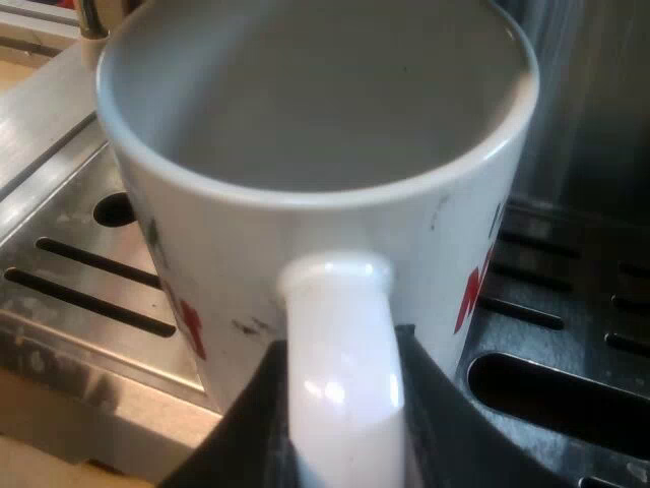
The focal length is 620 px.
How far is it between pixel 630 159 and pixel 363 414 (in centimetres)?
15.7

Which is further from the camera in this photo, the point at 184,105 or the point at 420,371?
the point at 184,105

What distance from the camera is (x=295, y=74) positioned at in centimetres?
17.1

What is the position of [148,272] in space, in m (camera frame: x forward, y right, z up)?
(0.210, -0.063, -0.006)

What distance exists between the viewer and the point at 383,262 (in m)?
0.109

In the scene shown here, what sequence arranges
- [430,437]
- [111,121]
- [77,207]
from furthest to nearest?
[77,207], [111,121], [430,437]

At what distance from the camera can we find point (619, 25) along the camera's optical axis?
179 mm

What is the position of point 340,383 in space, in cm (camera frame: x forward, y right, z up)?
(8.9, 0.1, -1.8)

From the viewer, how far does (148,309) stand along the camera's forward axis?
0.199 meters

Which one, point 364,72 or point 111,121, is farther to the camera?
point 364,72

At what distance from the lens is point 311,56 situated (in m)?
0.167

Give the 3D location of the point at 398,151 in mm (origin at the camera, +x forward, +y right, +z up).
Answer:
(180, 19, 30)

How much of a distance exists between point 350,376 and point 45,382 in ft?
0.424

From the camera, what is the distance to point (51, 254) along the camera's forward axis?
0.218 meters

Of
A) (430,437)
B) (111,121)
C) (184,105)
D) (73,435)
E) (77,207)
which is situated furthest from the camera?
(77,207)

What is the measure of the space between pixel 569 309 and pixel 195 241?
130mm

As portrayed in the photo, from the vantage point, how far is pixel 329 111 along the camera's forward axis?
0.587 ft

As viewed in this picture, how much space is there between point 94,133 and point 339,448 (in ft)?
0.768

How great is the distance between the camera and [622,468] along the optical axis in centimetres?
15.9

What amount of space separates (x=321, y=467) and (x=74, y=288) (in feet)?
0.493

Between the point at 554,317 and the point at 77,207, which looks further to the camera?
the point at 77,207

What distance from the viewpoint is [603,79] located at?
0.625ft

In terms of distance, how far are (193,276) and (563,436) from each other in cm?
10.9
